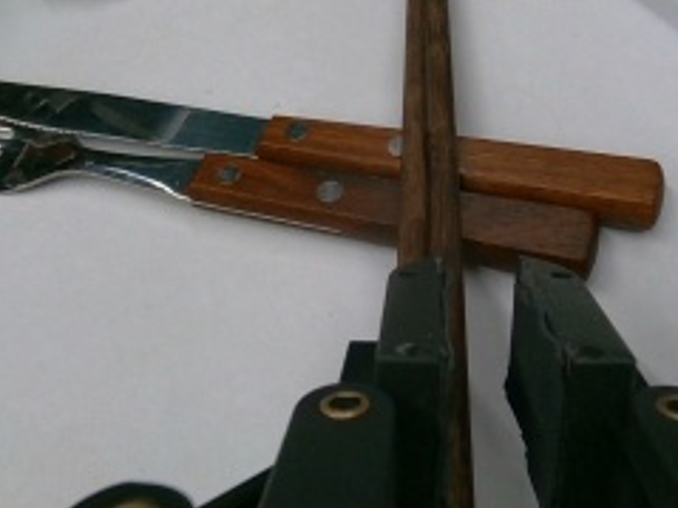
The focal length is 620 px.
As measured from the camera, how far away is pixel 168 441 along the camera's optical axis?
0.132 metres

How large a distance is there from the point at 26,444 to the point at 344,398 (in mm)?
98

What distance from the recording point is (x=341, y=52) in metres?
0.183

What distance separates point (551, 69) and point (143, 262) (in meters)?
0.118

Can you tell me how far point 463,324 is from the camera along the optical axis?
4.33 inches

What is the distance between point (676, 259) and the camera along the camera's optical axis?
0.130 meters

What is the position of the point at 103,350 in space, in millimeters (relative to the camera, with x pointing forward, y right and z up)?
(147, -53, -22)

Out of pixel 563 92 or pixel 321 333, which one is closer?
pixel 321 333

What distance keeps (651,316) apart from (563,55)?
3.15 inches

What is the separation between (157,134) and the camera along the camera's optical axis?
17.0 cm

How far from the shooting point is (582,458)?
2.69 inches

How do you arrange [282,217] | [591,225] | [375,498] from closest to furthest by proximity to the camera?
[375,498], [591,225], [282,217]

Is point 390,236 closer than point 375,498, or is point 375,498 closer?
point 375,498

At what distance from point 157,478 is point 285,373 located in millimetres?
32

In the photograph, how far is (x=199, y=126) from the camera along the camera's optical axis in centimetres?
16.9

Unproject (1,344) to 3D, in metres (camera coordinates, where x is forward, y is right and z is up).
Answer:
(0.153, -0.078, -0.021)

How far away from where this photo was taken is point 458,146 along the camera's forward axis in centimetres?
14.3

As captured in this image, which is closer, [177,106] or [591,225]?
[591,225]

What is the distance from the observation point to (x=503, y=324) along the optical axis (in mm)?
117

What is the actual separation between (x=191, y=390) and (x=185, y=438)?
10mm

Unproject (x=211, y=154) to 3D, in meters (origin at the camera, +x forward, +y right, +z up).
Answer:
(0.161, -0.032, 0.025)

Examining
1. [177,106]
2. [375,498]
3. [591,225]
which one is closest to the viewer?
[375,498]

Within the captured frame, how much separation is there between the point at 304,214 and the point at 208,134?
39mm
